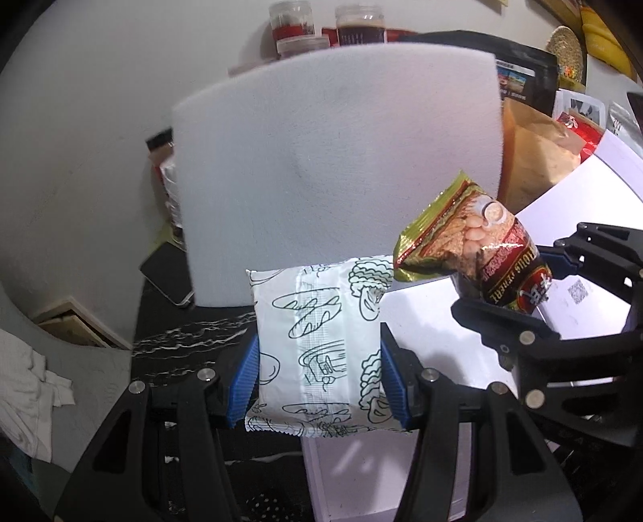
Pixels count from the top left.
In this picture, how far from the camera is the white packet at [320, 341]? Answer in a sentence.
The white packet at [320, 341] sits about 9.4 centimetres away.
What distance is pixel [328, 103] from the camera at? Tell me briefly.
Around 18.1 centimetres.
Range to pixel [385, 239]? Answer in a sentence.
The camera is 22.5 centimetres from pixel [385, 239].
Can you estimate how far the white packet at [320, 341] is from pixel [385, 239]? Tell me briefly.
Roughly 15.3 centimetres in a straight line.
